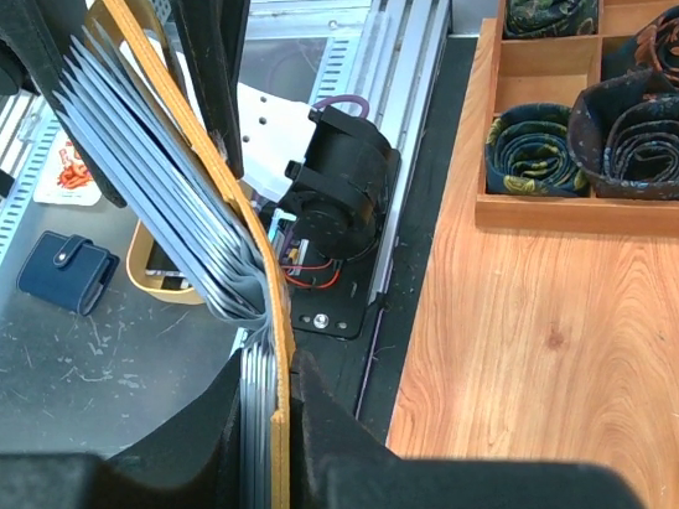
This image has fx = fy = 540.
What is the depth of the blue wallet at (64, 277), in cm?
58.5
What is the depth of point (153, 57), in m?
0.113
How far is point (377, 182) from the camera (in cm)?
40.5
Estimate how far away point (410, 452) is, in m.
0.434
